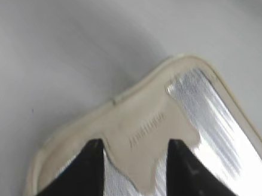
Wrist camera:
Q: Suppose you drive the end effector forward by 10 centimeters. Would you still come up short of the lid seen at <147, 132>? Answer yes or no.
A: no
